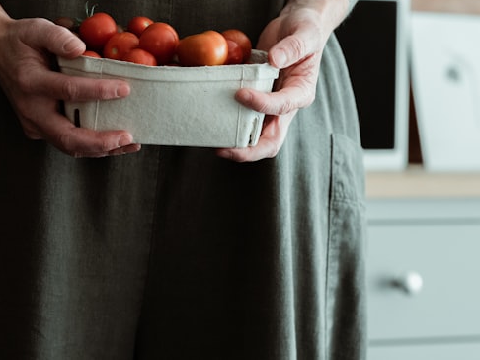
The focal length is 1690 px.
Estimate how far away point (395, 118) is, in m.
2.453
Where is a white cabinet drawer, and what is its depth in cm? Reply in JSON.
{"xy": [448, 280], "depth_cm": 237.5}
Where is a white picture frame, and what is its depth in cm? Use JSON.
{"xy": [463, 93], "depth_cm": 259.6}
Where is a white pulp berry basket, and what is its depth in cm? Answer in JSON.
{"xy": [176, 102], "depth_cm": 144.2}
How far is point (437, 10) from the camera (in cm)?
265.9
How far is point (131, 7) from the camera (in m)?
1.534
